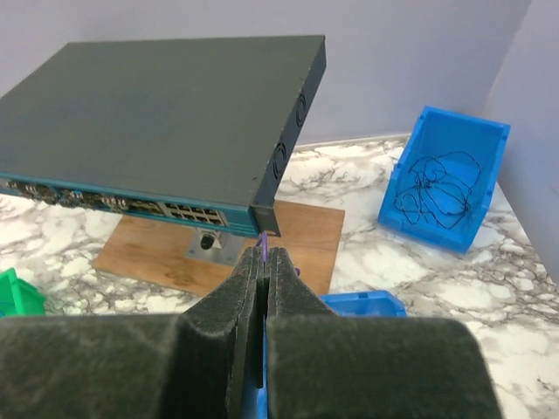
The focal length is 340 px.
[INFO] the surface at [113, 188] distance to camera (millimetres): 325
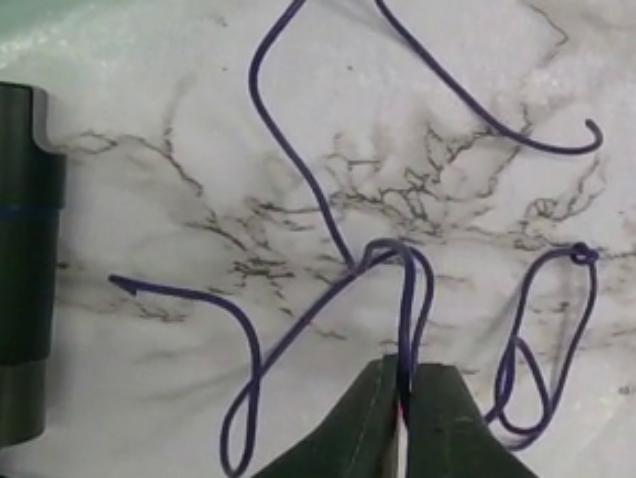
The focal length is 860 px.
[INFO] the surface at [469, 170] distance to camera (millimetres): 230
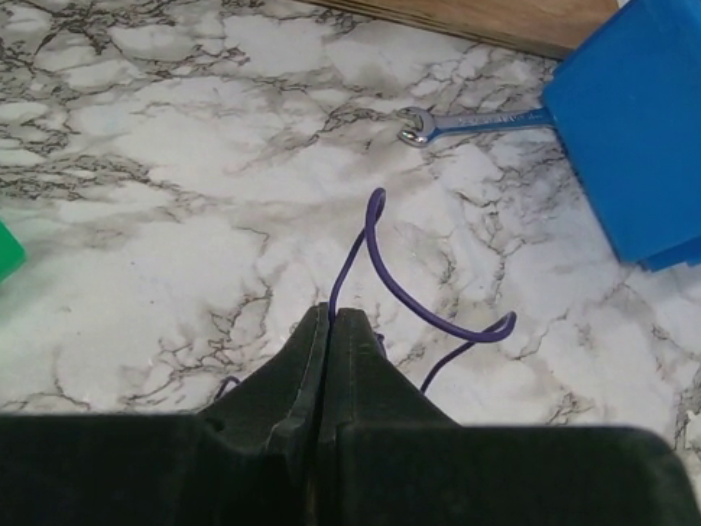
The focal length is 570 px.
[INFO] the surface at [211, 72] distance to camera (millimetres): 295
